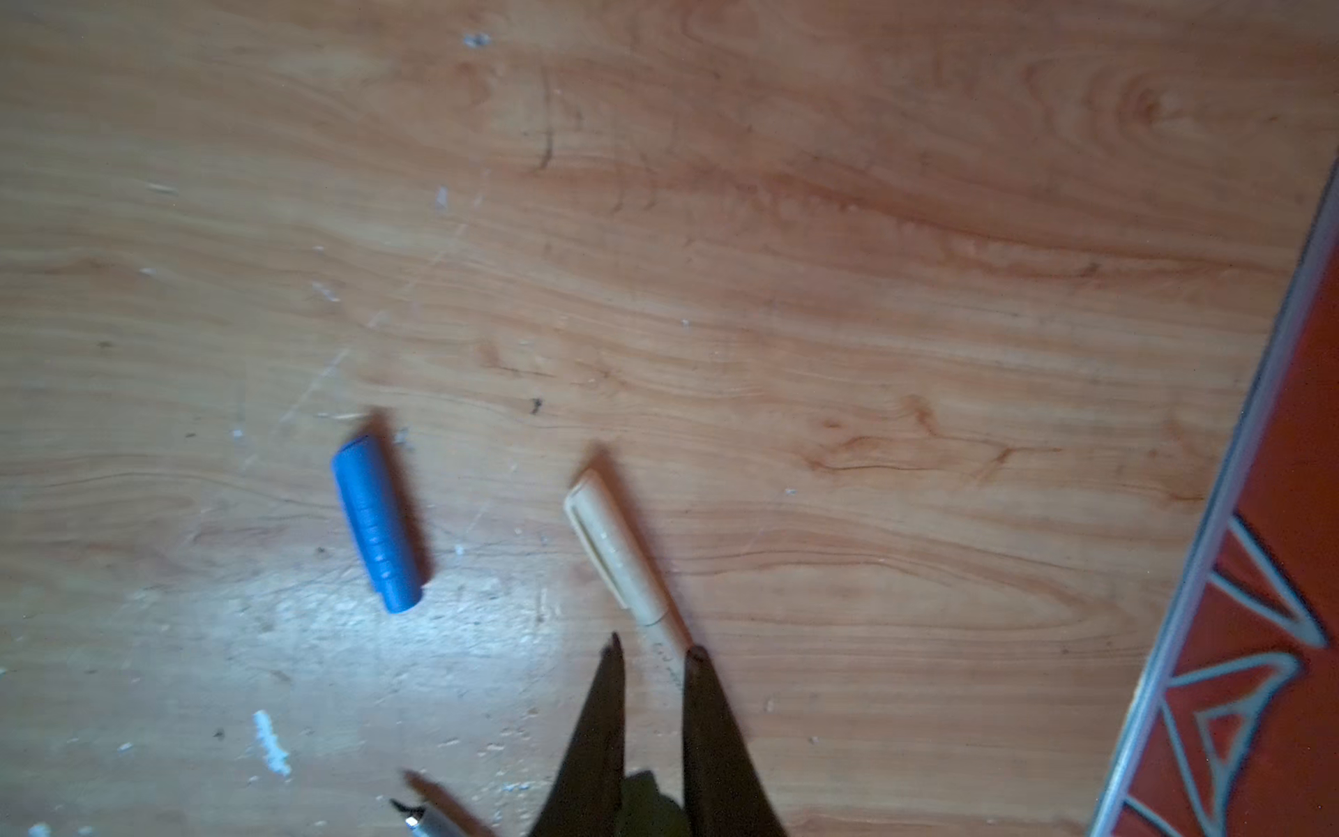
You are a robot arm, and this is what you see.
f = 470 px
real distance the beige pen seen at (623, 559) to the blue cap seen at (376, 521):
83 mm
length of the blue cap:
58 mm
